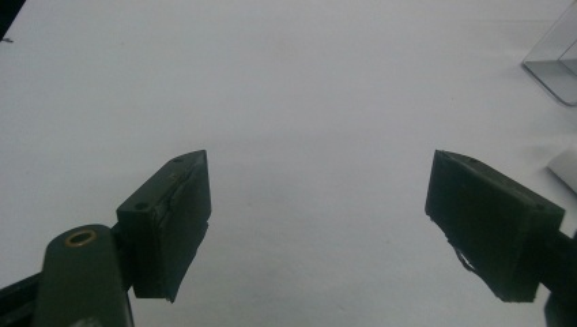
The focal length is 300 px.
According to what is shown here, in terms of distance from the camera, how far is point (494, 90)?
0.781ft

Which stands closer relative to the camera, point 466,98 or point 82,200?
point 82,200

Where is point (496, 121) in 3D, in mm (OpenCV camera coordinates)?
(152, -31, 214)

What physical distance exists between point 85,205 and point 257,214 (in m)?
0.085

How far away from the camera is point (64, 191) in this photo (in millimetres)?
148

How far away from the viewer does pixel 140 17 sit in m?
0.247

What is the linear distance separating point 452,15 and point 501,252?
1.062ft

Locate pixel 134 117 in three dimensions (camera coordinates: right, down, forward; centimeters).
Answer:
(-9.5, -2.8, 18.1)

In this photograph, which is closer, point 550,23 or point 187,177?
point 187,177

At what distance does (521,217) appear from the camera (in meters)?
0.065

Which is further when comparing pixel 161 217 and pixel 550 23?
pixel 550 23

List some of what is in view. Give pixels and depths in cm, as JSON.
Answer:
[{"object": "glue stick", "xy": [564, 169], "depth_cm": 17.7}]

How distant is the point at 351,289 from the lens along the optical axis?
135 millimetres

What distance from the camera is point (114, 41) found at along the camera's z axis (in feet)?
0.733

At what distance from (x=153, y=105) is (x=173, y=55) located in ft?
0.181

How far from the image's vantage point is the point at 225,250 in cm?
13.9

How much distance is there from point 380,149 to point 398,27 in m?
0.161

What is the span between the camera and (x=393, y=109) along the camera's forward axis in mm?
211
